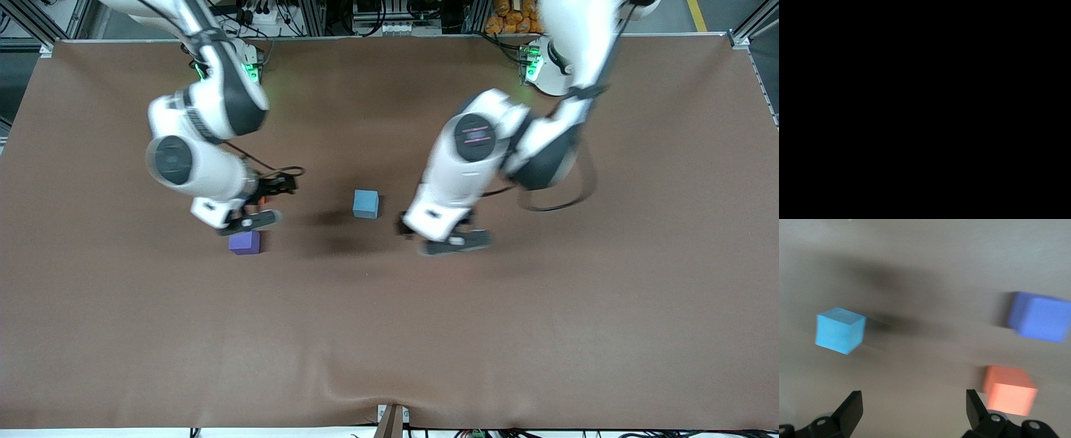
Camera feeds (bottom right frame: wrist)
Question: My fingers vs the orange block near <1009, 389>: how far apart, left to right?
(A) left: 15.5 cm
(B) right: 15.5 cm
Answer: (B) right: 15.5 cm

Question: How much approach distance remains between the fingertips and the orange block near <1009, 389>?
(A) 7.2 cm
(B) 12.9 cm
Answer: (B) 12.9 cm

